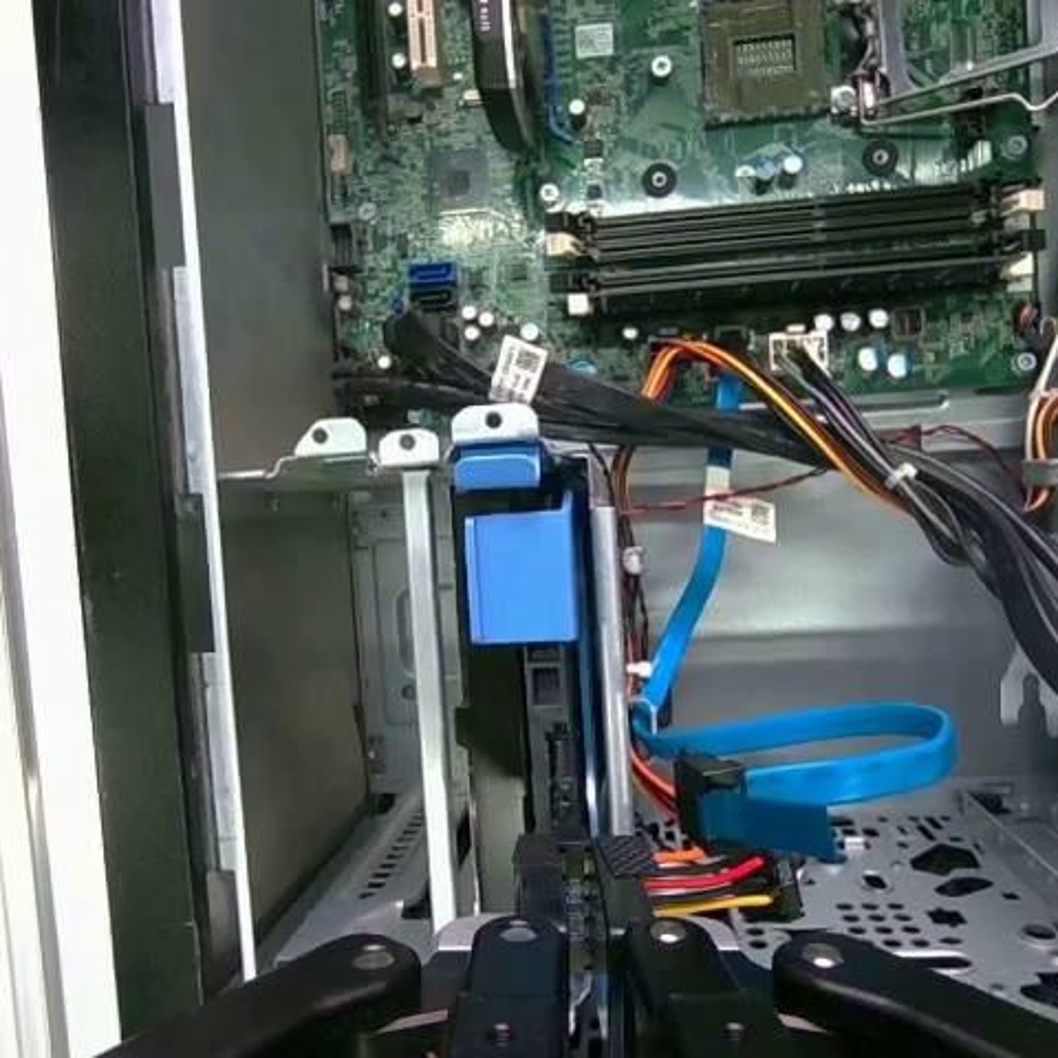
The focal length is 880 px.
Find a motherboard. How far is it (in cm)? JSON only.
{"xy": [587, 177], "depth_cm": 31.0}
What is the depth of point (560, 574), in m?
0.176
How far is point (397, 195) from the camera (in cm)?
31.7
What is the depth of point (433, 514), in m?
0.184
